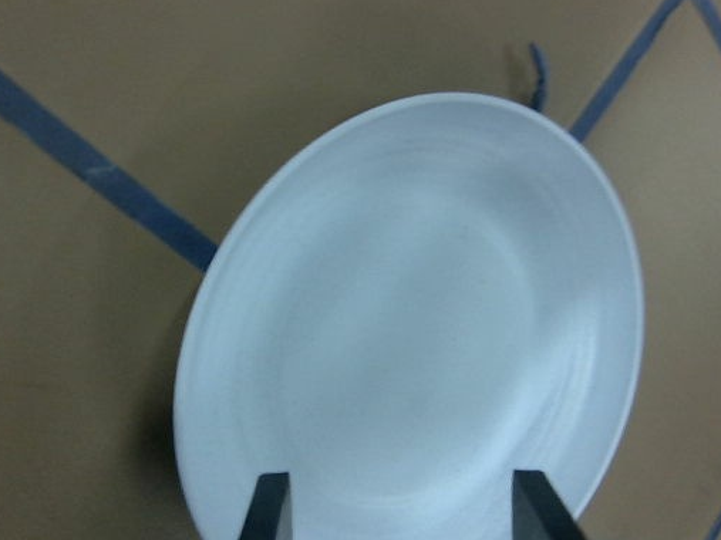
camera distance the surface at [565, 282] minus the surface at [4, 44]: 9.1 cm
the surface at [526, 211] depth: 28.0 cm
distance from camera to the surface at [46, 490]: 22.4 cm
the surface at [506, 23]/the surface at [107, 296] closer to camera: the surface at [107, 296]
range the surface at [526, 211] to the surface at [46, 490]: 21.2 cm
